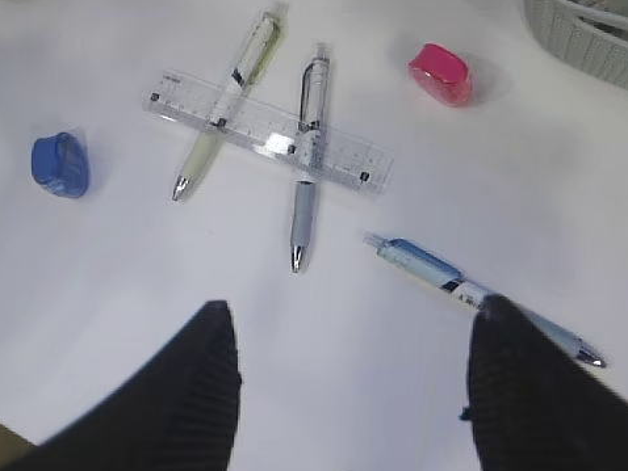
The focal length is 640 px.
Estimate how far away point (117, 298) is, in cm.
40.7
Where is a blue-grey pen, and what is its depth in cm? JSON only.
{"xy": [406, 255], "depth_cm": 37.7}
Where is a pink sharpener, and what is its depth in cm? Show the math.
Pixel: (438, 68)
Edges: (418, 56), (469, 94)
Apparent span = √((469 - 418)² + (94 - 56)²) = 64 px
Real span ≈ 3.8 cm
Depth = focal length × real span / apparent span = 640 × 3.8 / 64 = 38.0 cm
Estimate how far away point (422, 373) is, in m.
0.37
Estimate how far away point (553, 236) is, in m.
0.38
